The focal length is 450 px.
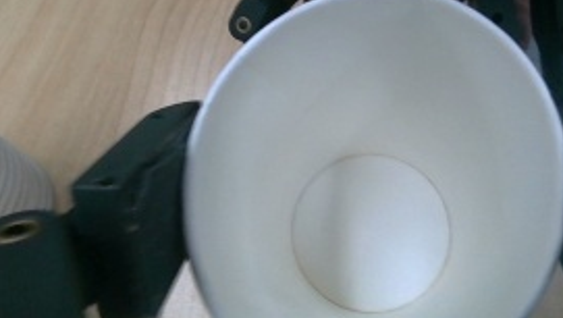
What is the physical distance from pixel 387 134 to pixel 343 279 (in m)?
0.035

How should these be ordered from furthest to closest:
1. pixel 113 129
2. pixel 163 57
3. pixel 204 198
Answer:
pixel 163 57
pixel 113 129
pixel 204 198

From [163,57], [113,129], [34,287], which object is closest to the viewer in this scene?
[34,287]

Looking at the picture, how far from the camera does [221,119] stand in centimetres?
9.4

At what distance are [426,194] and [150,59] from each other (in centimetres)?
22.2

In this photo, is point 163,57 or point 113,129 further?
point 163,57

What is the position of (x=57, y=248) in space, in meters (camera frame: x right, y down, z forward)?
(-0.033, 0.013, 0.072)

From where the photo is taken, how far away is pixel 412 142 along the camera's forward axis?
103 millimetres

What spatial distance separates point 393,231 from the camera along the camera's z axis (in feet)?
0.347

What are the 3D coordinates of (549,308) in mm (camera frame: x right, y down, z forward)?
(122, 68, 194)

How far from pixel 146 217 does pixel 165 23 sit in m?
0.242

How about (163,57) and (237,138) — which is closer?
(237,138)

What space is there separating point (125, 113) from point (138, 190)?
0.201 m

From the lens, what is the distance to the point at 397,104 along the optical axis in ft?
0.321

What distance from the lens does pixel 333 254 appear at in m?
0.107

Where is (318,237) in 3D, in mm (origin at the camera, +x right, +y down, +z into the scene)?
(9, 19, 108)

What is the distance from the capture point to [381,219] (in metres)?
0.107

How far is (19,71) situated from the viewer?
0.947ft

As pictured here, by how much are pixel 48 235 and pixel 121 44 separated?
0.241m

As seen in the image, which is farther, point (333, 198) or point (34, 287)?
point (333, 198)

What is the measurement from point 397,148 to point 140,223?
59mm

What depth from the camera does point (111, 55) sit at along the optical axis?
28.8cm

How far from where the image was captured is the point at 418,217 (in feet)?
0.345
